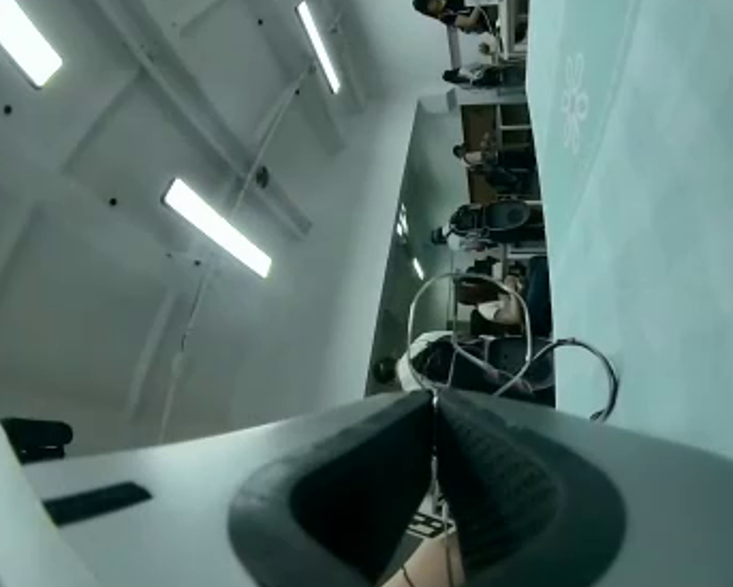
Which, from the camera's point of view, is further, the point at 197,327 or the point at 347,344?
the point at 347,344

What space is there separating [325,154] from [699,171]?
5.06m

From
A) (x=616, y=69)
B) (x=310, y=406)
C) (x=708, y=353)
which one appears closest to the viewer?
(x=708, y=353)

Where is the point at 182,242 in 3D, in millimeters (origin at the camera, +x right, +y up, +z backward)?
(-1786, 441, -2998)

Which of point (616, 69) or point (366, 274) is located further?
point (366, 274)

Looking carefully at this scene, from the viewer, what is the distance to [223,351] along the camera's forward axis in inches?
139.24

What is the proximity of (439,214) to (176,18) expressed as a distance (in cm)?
435.3

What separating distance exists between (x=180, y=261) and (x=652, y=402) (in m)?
3.49

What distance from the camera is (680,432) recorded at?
141 mm

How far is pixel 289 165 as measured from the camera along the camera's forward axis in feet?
13.15

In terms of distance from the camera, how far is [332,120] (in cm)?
422.2

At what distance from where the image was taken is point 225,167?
3.25 meters

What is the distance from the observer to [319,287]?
13.353 feet

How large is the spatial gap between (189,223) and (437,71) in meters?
4.30

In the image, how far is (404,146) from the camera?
4497 mm

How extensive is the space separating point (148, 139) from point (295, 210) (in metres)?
1.92

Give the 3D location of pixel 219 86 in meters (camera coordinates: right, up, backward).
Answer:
(-1.588, 2.011, -2.817)

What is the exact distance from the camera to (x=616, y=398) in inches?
9.77

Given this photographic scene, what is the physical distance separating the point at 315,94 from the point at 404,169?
1630 millimetres

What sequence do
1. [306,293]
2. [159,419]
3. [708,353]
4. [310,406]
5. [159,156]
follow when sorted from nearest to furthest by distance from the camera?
1. [708,353]
2. [159,156]
3. [159,419]
4. [310,406]
5. [306,293]

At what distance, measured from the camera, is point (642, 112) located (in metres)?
0.17

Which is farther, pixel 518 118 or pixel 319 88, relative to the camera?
pixel 518 118

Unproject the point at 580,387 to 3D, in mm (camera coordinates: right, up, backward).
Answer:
(272, -134, -365)
